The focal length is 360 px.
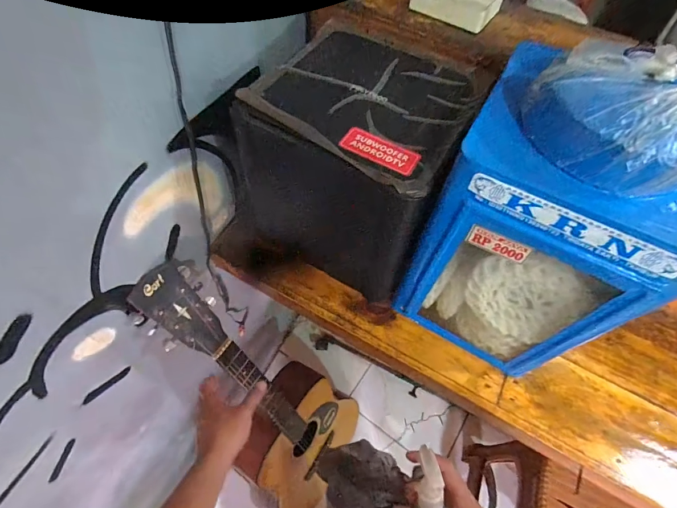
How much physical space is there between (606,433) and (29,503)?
32.25 inches

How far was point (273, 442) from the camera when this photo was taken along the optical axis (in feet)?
2.813

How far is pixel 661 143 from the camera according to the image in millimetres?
275

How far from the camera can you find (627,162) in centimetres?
28.5

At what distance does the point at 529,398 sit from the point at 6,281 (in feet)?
2.194

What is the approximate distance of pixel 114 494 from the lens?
69.8 cm

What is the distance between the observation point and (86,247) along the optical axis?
409mm

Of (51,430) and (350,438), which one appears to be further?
(350,438)

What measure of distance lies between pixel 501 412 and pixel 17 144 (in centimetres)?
65.1

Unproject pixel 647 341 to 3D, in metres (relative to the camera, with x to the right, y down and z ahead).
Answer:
(0.517, 0.146, 0.605)

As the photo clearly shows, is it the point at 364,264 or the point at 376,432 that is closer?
the point at 364,264

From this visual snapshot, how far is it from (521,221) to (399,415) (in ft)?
3.840

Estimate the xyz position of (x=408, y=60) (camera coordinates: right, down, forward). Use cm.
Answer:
(9.5, -26.2, 48.9)

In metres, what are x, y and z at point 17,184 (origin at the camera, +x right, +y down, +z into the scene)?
(-0.284, -0.062, 0.321)

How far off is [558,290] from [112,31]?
52.2 centimetres

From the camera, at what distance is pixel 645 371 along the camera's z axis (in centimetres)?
58.1

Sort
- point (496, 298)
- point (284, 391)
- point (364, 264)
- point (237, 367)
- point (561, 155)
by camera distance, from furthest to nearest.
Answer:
1. point (284, 391)
2. point (237, 367)
3. point (364, 264)
4. point (496, 298)
5. point (561, 155)

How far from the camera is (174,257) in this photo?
580mm

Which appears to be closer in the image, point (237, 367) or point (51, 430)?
point (51, 430)

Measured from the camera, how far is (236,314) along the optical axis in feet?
3.072

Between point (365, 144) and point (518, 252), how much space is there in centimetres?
19.7

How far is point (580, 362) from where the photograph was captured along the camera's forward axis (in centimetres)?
58.7

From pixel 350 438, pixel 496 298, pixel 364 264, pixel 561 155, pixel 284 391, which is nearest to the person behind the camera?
pixel 561 155
